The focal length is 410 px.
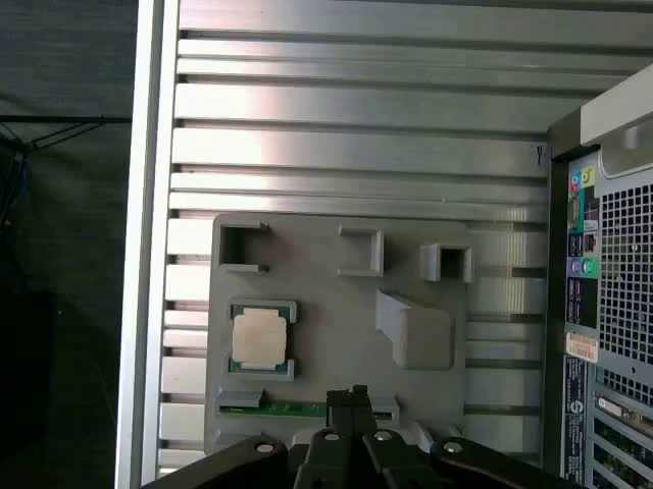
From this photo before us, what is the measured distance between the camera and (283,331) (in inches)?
12.85

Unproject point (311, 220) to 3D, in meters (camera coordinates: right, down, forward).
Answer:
(-0.011, -0.024, 0.344)

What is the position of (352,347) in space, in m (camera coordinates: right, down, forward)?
(0.023, 0.083, 0.341)

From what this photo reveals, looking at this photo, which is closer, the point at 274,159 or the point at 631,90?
the point at 631,90

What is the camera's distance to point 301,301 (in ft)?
1.121

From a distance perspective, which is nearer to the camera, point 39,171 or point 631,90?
point 631,90

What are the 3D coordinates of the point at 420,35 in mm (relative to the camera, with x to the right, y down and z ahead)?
(85, -189, 356)

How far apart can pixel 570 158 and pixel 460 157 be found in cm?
8.6

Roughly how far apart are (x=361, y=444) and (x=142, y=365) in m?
0.296

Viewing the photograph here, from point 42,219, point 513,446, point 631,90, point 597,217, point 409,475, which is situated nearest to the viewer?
point 409,475

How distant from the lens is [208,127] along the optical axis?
14.00 inches

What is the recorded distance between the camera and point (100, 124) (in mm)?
1110

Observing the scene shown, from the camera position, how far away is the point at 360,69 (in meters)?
0.355

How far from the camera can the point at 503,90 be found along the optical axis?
1.167 ft

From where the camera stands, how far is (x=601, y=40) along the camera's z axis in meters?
0.355

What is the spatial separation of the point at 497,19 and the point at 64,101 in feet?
4.321

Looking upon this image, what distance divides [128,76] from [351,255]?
121.2cm

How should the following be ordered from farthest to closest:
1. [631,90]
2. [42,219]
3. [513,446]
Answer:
1. [42,219]
2. [513,446]
3. [631,90]

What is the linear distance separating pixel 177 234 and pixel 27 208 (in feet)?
3.798

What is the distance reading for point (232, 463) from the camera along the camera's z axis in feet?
0.315

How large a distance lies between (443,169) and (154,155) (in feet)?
0.835

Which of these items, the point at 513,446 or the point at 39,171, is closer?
the point at 513,446

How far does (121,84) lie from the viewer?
4.042 feet
